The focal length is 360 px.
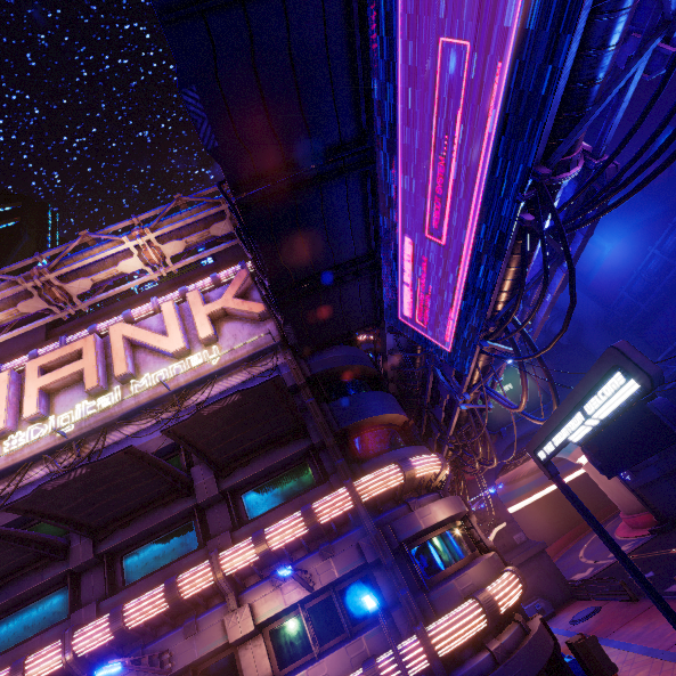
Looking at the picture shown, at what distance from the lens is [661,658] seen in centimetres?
1298

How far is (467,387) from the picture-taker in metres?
16.2

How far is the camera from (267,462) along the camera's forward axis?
14.7 m

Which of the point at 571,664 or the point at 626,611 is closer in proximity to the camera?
the point at 571,664

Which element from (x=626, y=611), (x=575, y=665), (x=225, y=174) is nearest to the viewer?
(x=225, y=174)

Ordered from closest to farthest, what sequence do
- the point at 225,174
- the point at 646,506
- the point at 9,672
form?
1. the point at 225,174
2. the point at 9,672
3. the point at 646,506

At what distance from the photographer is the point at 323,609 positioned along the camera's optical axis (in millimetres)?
12157

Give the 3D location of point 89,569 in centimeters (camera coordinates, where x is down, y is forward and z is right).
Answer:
(885, 1363, -949)

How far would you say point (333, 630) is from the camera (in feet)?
38.6

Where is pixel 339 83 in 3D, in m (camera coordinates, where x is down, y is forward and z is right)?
(-6.39, 9.41, 0.03)

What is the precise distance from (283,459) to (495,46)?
13.9 metres

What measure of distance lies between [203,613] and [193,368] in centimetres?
938

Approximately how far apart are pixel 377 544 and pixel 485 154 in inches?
467

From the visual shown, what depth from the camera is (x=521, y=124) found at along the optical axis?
7.06m

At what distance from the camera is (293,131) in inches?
387

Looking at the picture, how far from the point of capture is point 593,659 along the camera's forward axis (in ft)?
39.4

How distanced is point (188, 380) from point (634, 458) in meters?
15.6

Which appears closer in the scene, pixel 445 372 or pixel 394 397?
pixel 445 372

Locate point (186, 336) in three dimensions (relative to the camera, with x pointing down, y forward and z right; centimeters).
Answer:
(-2, 1759, -732)

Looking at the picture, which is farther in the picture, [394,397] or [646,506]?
[646,506]

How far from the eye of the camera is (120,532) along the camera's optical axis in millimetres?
13861

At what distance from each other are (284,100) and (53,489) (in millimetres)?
13008

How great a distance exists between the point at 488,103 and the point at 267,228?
22.1ft
